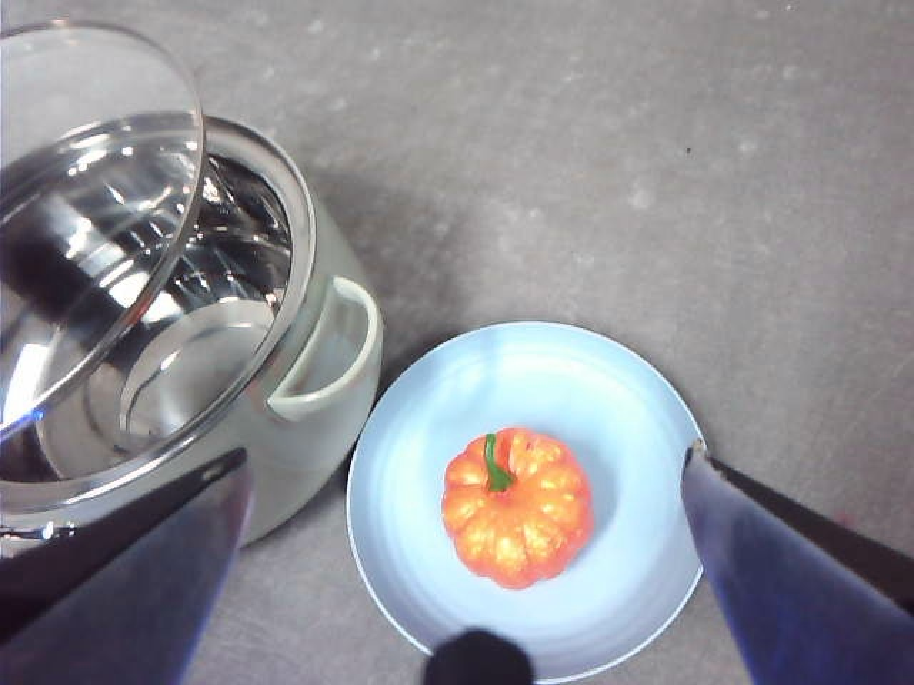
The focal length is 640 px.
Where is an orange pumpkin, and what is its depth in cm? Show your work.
Pixel: (516, 505)
Edge pixels: (489, 433), (544, 577)
Apparent size = sqrt((544 - 489)^2 + (577 - 433)^2) = 154 px
Physical size: about 7.4 cm
Depth = focal length * physical size / apparent size = 640 * 7.4 / 154 = 30.8 cm
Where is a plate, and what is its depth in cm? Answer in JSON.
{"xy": [557, 378], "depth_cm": 39.6}
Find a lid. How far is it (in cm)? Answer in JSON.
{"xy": [74, 239], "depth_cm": 38.9}
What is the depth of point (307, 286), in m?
0.302
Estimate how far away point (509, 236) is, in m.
0.460
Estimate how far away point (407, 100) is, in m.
0.543
